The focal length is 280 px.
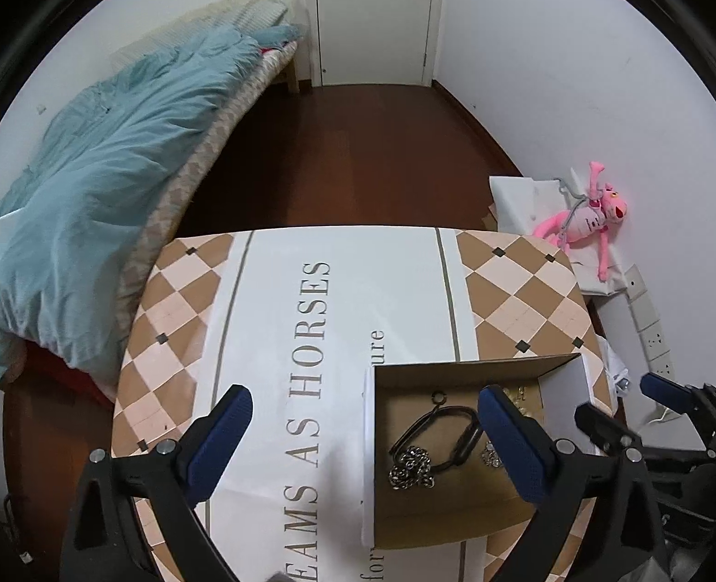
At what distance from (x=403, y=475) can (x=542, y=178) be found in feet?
3.786

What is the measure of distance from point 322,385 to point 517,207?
0.773 m

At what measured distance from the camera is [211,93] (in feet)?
1.604

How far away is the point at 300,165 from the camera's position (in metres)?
1.141

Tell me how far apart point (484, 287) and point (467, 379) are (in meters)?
0.120

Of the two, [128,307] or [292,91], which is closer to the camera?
[128,307]

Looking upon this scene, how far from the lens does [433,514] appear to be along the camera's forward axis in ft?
0.563

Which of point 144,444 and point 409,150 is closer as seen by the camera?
point 144,444

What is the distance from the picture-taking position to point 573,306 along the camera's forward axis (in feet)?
0.891

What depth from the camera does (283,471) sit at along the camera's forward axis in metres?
0.193

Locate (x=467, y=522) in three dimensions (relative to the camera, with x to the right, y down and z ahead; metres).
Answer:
(0.079, 0.165, 0.140)

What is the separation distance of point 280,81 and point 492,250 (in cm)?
218.4

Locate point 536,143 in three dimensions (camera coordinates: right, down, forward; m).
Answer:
(0.715, -0.608, 0.856)

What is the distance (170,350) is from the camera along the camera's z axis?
0.247 m

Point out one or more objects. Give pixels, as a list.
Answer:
- black bangle [435, 435]
- blue duvet [100, 187]

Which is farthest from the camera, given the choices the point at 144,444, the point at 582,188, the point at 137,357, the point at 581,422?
the point at 582,188

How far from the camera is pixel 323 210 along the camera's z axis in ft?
3.234

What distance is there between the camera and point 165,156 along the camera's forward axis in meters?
0.357
